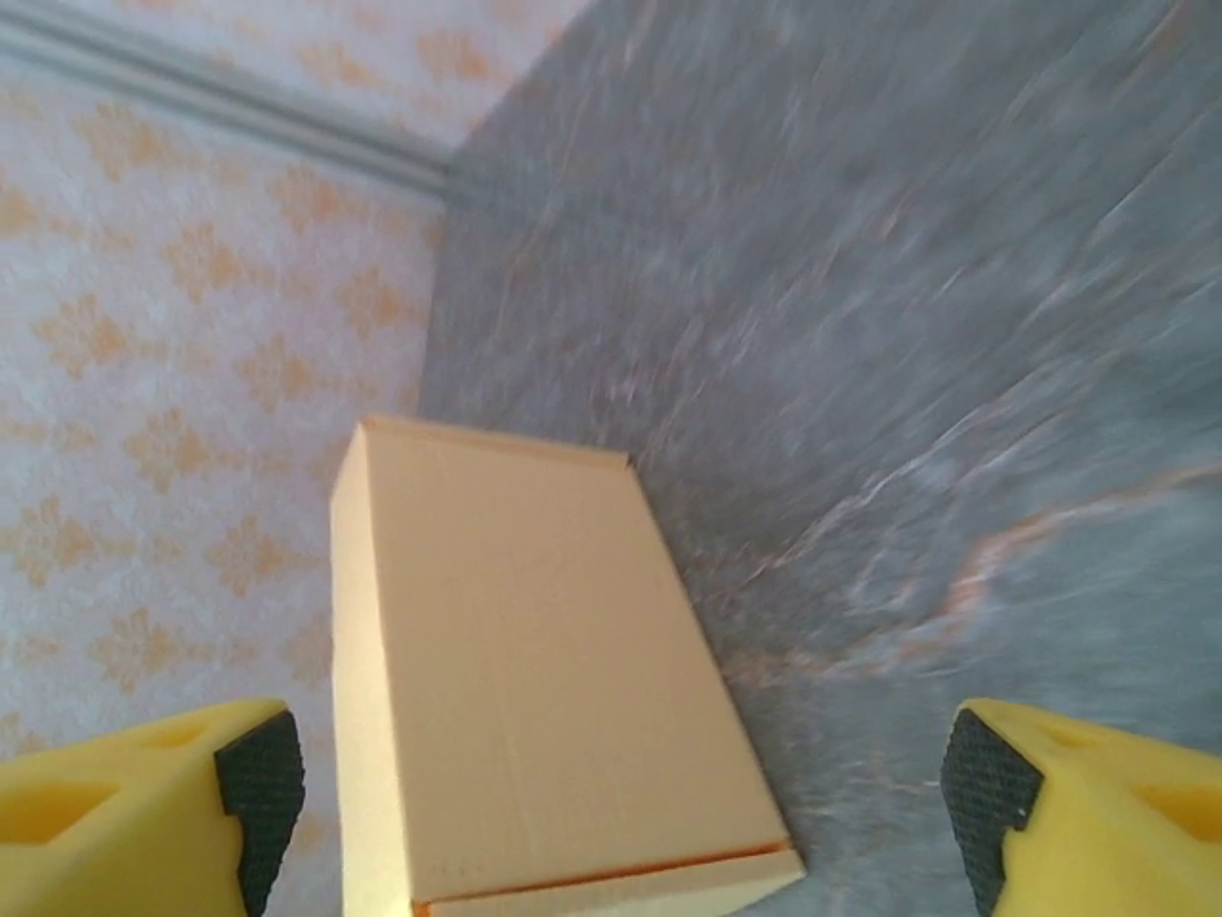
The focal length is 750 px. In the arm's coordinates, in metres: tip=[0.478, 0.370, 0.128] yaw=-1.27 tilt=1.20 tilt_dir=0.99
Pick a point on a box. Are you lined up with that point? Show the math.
Box: pixel (537, 669)
Going straight down, the gripper lands at: (1070, 726)
Error right in the picture: about -0.100 m
Error up in the picture: about 0.014 m
Picture right, in the arm's axes = (cos(yaw), sin(yaw)) = (cos(-1.27), sin(-1.27)) = (0.296, -0.955)
Picture up, in the arm's axes = (-sin(yaw), cos(yaw)) = (0.955, 0.296)
Move = error right * picture right + error up * picture up = -0.100 * (0.296, -0.955) + 0.014 * (0.955, 0.296) = (-0.016, 0.100) m
Target = tip + move = (0.478, 0.370) + (-0.016, 0.100) = (0.462, 0.470) m
Length of the move = sqrt((-0.016)^2 + 0.100^2) = 0.101 m
Lined up (within 0.02 m)? 0.101 >= 0.02, so no
